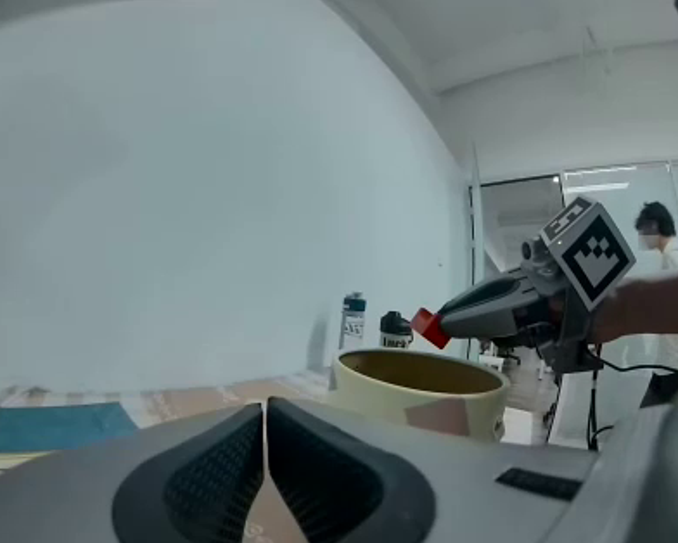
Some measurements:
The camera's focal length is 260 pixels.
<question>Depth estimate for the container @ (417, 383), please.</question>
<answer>~336 mm</answer>
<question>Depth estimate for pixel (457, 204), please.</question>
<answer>~2322 mm</answer>
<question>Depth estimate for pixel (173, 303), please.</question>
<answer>~478 mm</answer>
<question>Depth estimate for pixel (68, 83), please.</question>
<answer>~268 mm</answer>
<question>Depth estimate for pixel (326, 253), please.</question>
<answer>~876 mm</answer>
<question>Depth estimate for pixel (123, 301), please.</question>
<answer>~393 mm</answer>
